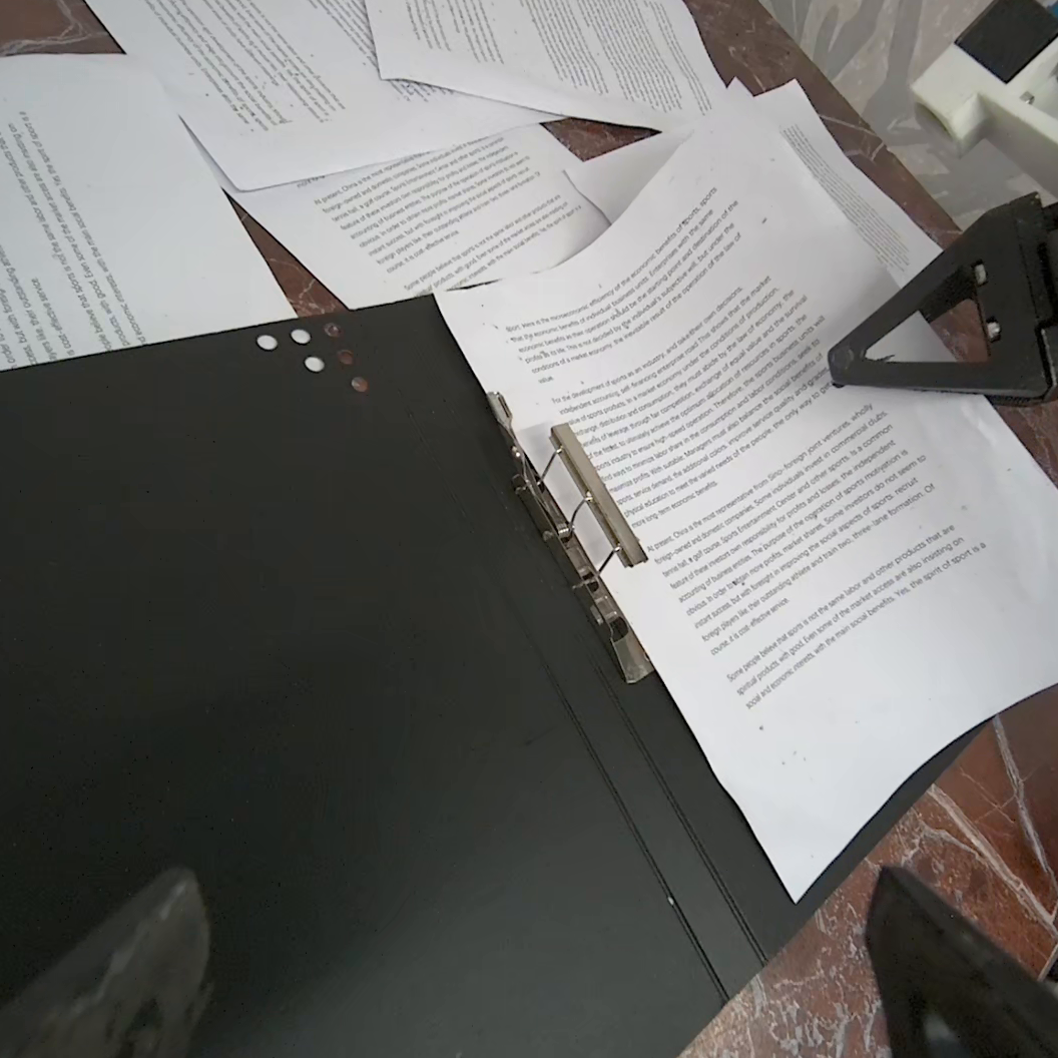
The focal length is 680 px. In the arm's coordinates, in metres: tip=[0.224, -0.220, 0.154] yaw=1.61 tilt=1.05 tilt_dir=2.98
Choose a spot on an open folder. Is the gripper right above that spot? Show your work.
Open folder: pixel (98, 654)
Going straight down, the gripper lands at: (376, 947)
Offset right in the picture ≈ -0.098 m
Offset up in the picture ≈ 0.076 m
Picture right, in the arm's axes = (cos(yaw), sin(yaw)) = (cos(1.61), sin(1.61)) = (-0.039, 0.999)
Picture up, in the arm's axes = (-sin(yaw), cos(yaw)) = (-0.999, -0.039)
Move = offset right × picture right + offset up × picture up = -0.098 × (-0.039, 0.999) + 0.076 × (-0.999, -0.039) = (-0.072, -0.101) m
Target = tip + move = (0.224, -0.220) + (-0.072, -0.101) = (0.152, -0.321) m
Length of the move = √((-0.072)² + (-0.101)²) = 0.124 m
Lined up (within 0.02 m)? 0.124 ≥ 0.02, so no
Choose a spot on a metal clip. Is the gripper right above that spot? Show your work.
Metal clip: pixel (591, 507)
Going straight down, the gripper lands at: (376, 947)
Offset right in the picture ≈ 0.070 m
Offset up in the picture ≈ 0.149 m
Picture right, in the arm's axes = (cos(yaw), sin(yaw)) = (cos(1.61), sin(1.61)) = (-0.039, 0.999)
Picture up, in the arm's axes = (-sin(yaw), cos(yaw)) = (-0.999, -0.039)
Move = offset right × picture right + offset up × picture up = 0.070 × (-0.039, 0.999) + 0.149 × (-0.999, -0.039) = (-0.152, 0.064) m
Target = tip + move = (0.224, -0.220) + (-0.152, 0.064) = (0.072, -0.156) m
Length of the move = √((-0.152)² + 0.064²) = 0.165 m
Lined up (within 0.02 m)? 0.165 ≥ 0.02, so no
